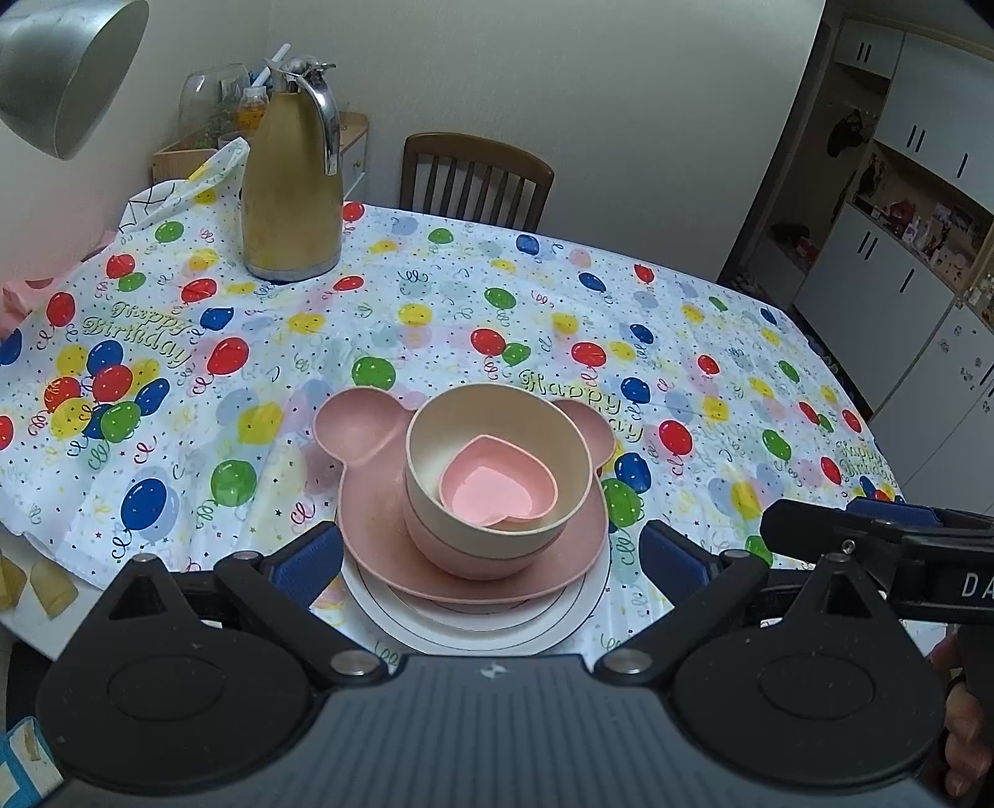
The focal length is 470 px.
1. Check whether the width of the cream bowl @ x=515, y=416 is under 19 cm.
yes
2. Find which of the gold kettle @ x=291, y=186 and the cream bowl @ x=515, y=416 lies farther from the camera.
the gold kettle
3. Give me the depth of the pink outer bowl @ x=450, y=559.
27.6 cm
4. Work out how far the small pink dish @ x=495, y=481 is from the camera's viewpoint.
31.3 cm
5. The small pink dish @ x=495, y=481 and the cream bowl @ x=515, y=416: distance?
4.6 cm
